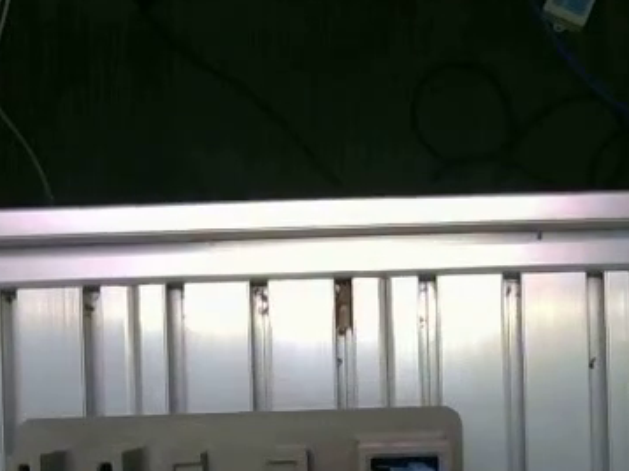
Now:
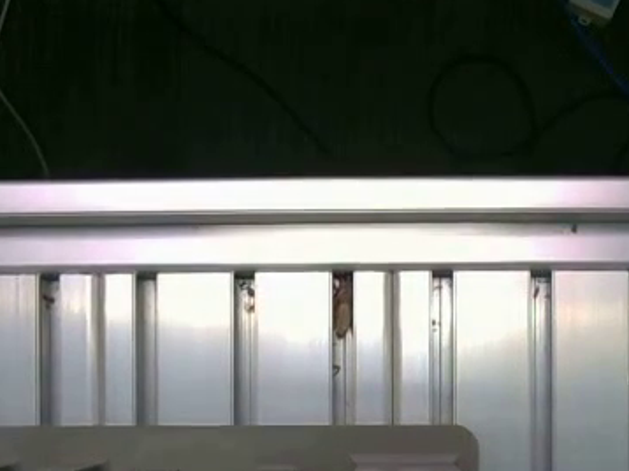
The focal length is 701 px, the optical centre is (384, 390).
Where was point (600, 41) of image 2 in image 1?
[574, 47]
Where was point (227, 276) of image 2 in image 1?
[244, 285]
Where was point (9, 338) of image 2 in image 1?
[58, 342]
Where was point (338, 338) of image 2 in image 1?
[340, 335]
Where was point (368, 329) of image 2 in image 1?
[365, 327]
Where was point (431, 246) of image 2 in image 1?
[417, 255]
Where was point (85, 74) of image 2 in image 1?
[80, 89]
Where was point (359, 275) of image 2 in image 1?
[356, 281]
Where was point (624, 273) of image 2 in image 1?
[582, 273]
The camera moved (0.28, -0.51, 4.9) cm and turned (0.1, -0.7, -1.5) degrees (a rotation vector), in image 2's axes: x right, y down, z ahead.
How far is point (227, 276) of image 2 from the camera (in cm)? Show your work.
In image 1: (244, 285)
Lens distortion: small
Corrected for the turn = (244, 285) rotated by (-0.1, 0.7, 1.5) degrees = (256, 283)
Disparity in x = 256 - 227 = 29 px
Pixels from centre = 256 - 384 = -128 px
Depth = (focal length * move right - pixels from centre * move ahead) / disparity = (701 * 0.28 - (-128) * 4.9) / 29 = (196.28 - (-627.2)) / 29 = 823.48 / 29 = 28.4 cm
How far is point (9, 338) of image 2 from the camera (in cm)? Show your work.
In image 1: (58, 342)
Lens distortion: small
Corrected for the turn = (58, 342) rotated by (-0.1, 0.7, 1.5) degrees = (70, 335)
Disparity in x = 70 - 9 = 61 px
Pixels from centre = 70 - 384 = -314 px
Depth = (focal length * move right - pixels from centre * move ahead) / disparity = (701 * 0.28 - (-314) * 4.9) / 61 = (196.28 - (-1538.6)) / 61 = 1734.88 / 61 = 28.4 cm
